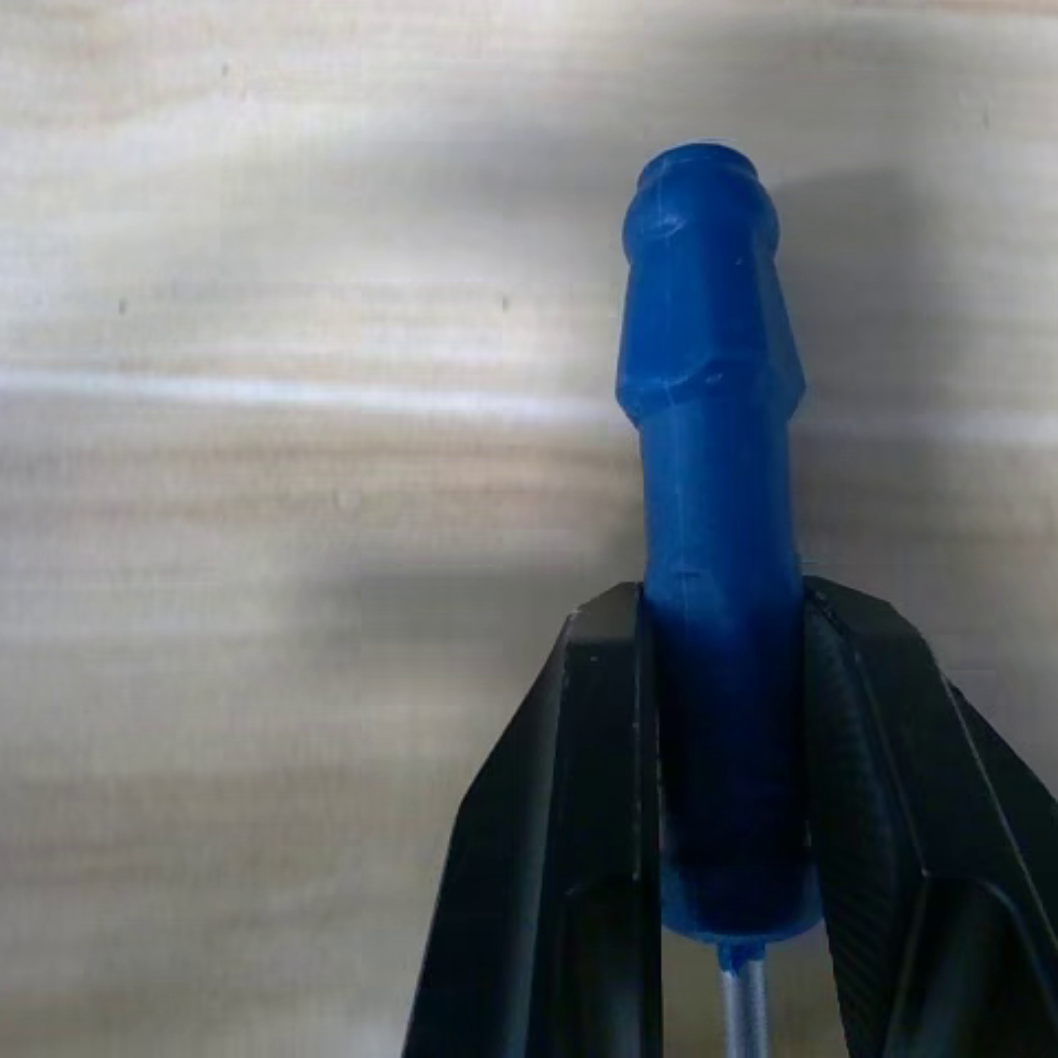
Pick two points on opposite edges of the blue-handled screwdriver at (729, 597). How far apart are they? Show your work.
Physical size ≈ 1.6 cm
Edges: (643, 600), (800, 596)
Size in the image = √((800 − 643)² + (600 − 596)²) = 157 px
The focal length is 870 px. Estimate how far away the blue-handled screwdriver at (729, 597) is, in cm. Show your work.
Depth = focal length × physical size / size in the image = 870 × 1.6 / 157 = 8.9 cm
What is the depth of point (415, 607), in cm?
10.9
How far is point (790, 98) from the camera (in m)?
0.13
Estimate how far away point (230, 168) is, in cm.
12.4
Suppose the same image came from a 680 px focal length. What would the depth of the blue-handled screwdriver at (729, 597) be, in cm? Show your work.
Depth = focal length × physical size / size in the image = 680 × 1.6 / 157 = 6.9 cm
